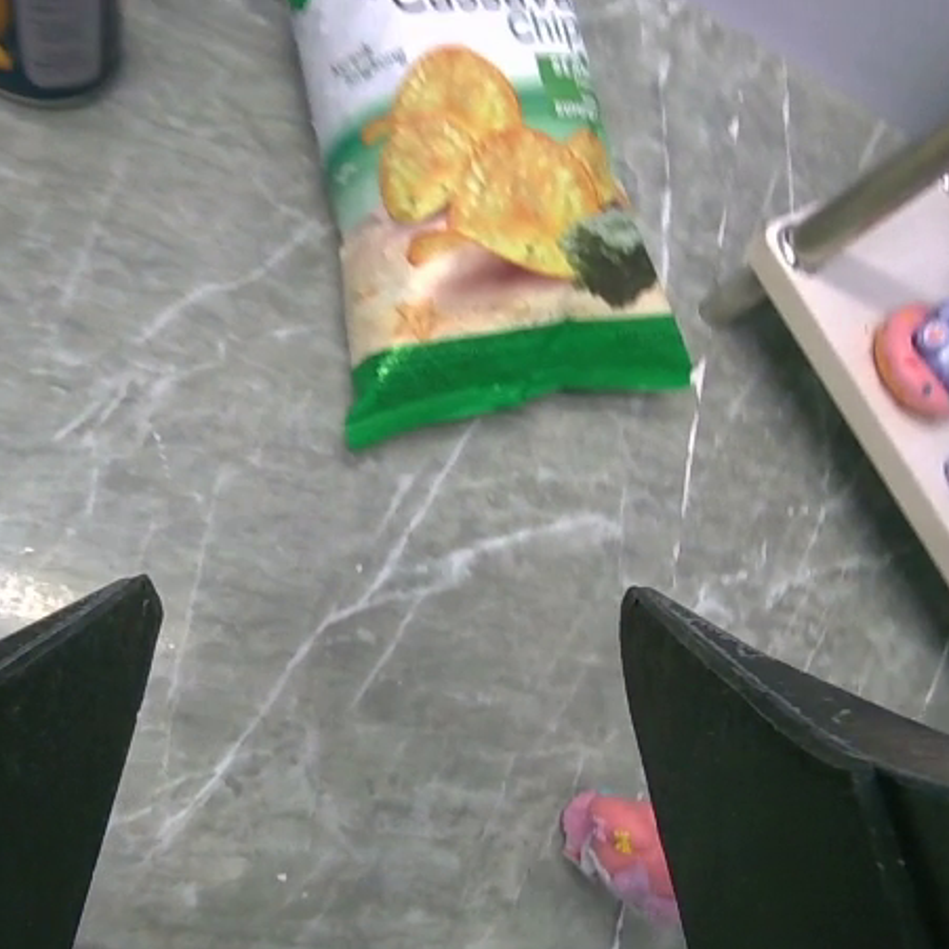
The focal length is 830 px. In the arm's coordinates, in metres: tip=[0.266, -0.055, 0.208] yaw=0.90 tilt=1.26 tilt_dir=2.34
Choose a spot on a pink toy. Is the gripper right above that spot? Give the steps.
Pink toy: pixel (615, 846)
Going straight down, the gripper lands at: (212, 706)
Error right in the picture ≈ 0.148 m
Error up in the picture ≈ -0.050 m
Picture right, in the arm's axes = (cos(yaw), sin(yaw)) = (cos(0.90), sin(0.90)) = (0.622, 0.783)
Picture up, in the arm's axes = (-sin(yaw), cos(yaw)) = (-0.783, 0.622)
Move = error right × picture right + error up × picture up = 0.148 × (0.622, 0.783) + (-0.050) × (-0.783, 0.622) = (0.131, 0.085) m
Target = tip + move = (0.266, -0.055) + (0.131, 0.085) = (0.397, 0.030) m
Distance to move = √(0.131² + 0.085²) = 0.156 m
Lined up (within 0.02 m)? 0.156 ≥ 0.02, so no
